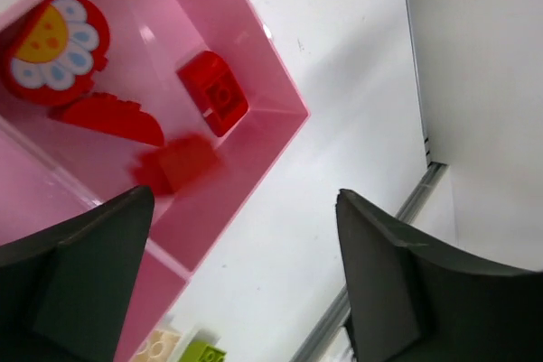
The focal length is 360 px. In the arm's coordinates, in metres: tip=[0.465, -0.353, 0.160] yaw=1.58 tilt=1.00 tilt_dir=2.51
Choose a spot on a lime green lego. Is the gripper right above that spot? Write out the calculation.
Lime green lego: at (201, 356)
Spot straight below the gripper: (115, 159)
Gap right in the image ≈ 0.064 m
Gap up in the image ≈ -0.182 m
Image right, in the arm's axes = (cos(yaw), sin(yaw)) = (cos(1.58), sin(1.58)) = (-0.009, 1.000)
Image up, in the arm's axes = (-sin(yaw), cos(yaw)) = (-1.000, -0.009)
Move = gap right · image right + gap up · image up = 0.064 · (-0.009, 1.000) + (-0.182) · (-1.000, -0.009) = (0.181, 0.066) m
New position = tip + move = (0.465, -0.353) + (0.181, 0.066) = (0.646, -0.287) m
Distance to move = √(0.181² + 0.066²) = 0.193 m
Lined up (within 0.02 m)? 0.193 ≥ 0.02, so no
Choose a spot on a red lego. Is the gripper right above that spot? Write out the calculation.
Red lego: at (206, 76)
Spot straight below the gripper: (115, 159)
Gap right in the image ≈ 0.062 m
Gap up in the image ≈ 0.058 m
Image right, in the arm's axes = (cos(yaw), sin(yaw)) = (cos(1.58), sin(1.58)) = (-0.009, 1.000)
Image up, in the arm's axes = (-sin(yaw), cos(yaw)) = (-1.000, -0.009)
Move = gap right · image right + gap up · image up = 0.062 · (-0.009, 1.000) + 0.058 · (-1.000, -0.009) = (-0.059, 0.061) m
New position = tip + move = (0.465, -0.353) + (-0.059, 0.061) = (0.406, -0.292) m
Distance to move = √((-0.059)² + 0.061²) = 0.085 m
Lined up (within 0.02 m)? 0.085 ≥ 0.02, so no
